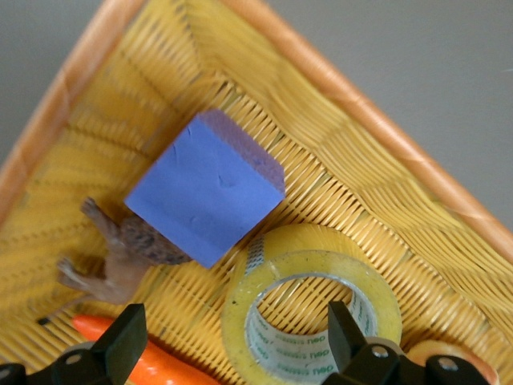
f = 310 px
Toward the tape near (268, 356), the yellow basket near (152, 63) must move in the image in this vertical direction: down.
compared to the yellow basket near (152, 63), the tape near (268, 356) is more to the right in this shot.
